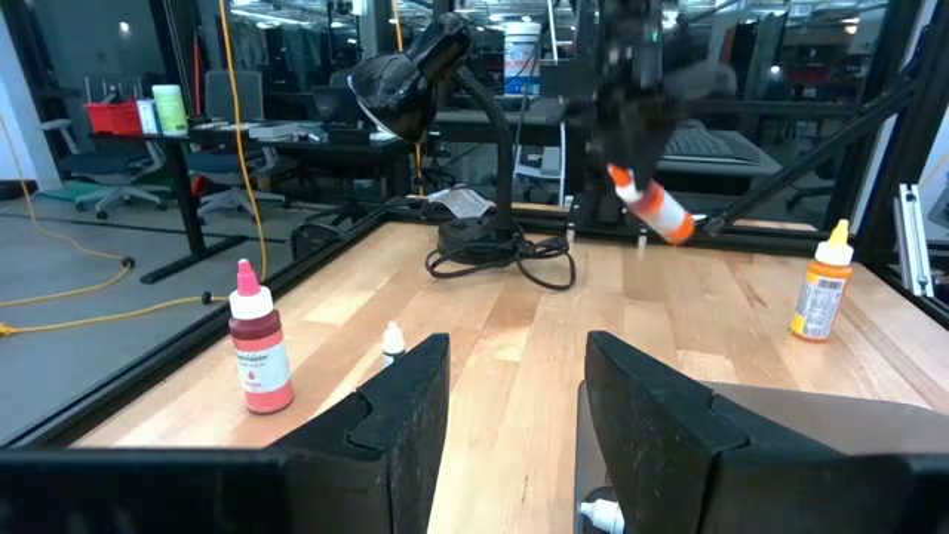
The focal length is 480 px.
1. Along the approach axis only, how far from the fingertips to the small bottle at (255, 331) (metres)?
0.208 metres
2. Sideways, where's the small bottle at (255, 331) compared to the fingertips (metres)?
left 0.170 metres
